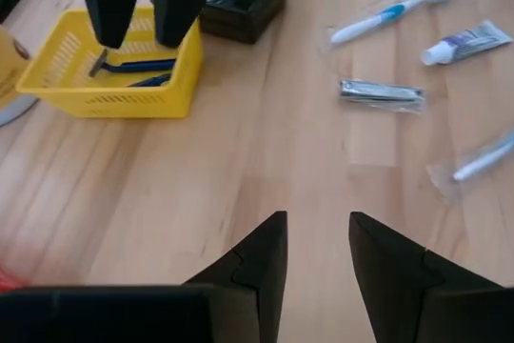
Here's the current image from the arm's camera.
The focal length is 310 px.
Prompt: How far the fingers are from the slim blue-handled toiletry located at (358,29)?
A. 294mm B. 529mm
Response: A.

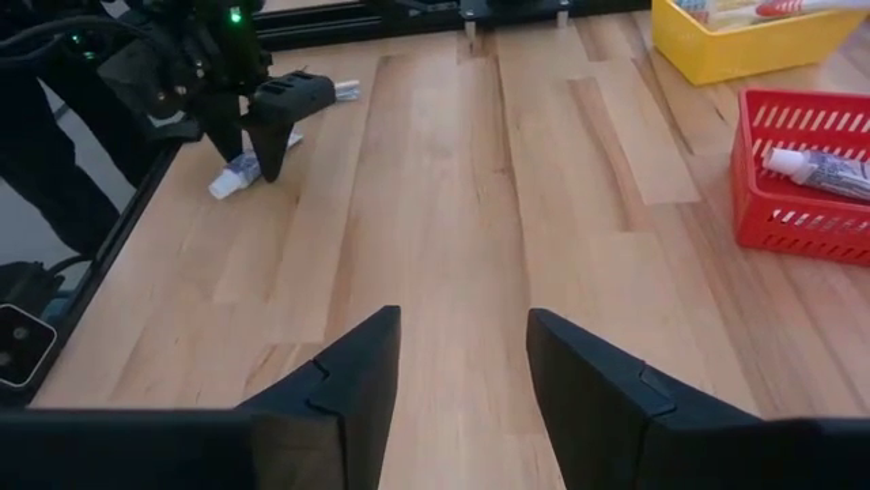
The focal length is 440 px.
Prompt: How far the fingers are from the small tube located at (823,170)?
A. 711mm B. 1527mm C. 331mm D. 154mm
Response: C.

